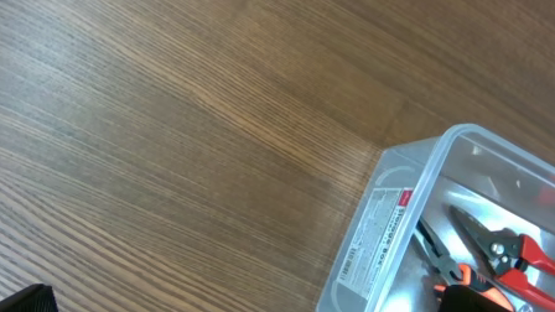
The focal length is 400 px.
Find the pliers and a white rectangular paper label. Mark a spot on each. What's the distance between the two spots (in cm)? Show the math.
Pliers: at (511, 249), depth ~ 36.4 cm
White rectangular paper label: at (383, 212), depth ~ 29.6 cm
Offset across the image ~ 14.6 cm
Depth offset = 36.4 - 29.6 = 6.8 cm
Total distance = sqrt(offset across the image**2 + depth offset**2) = sqrt(14.6**2 + 6.8**2) = 16.1 cm
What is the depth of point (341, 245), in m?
0.34
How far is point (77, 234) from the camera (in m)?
0.30
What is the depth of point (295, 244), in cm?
33.8
